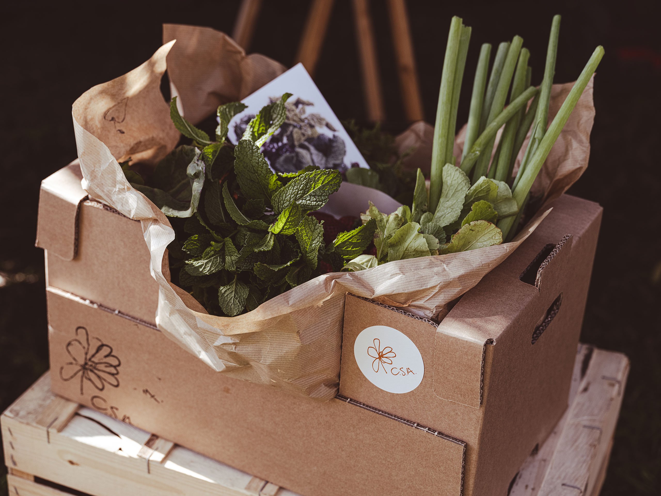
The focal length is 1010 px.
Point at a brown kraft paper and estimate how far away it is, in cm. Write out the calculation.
Pixel: (310, 306)
Edges: (76, 128), (453, 298)
Size in the image = sqrt((453 - 76)^2 + (298 - 128)^2) = 414 px
Physical size: about 36.4 cm
Distance = focal length * physical size / size in the image = 1010 * 36.4 / 414 = 88.8 cm
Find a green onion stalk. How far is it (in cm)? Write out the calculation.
Pixel: (443, 112)
Edges: (431, 210), (455, 16)
Size in the image = sqrt((455 - 431)^2 + (210 - 16)^2) = 195 px
Physical size: about 18.9 cm
Distance = focal length * physical size / size in the image = 1010 * 18.9 / 195 = 97.9 cm
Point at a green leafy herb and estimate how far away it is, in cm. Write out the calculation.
Pixel: (244, 215)
Edges: (171, 116), (314, 276)
Size in the image = sqrt((314 - 171)^2 + (276 - 116)^2) = 215 px
Physical size: about 19.1 cm
Distance = focal length * physical size / size in the image = 1010 * 19.1 / 215 = 89.7 cm
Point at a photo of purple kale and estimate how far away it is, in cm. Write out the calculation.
Pixel: (300, 140)
Edges: (235, 124), (345, 152)
Size in the image = sqrt((345 - 235)^2 + (152 - 124)^2) = 114 px
Physical size: about 12.1 cm
Distance = focal length * physical size / size in the image = 1010 * 12.1 / 114 = 107.2 cm
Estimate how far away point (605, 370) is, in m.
1.161
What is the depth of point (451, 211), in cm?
91.5
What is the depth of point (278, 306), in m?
0.827
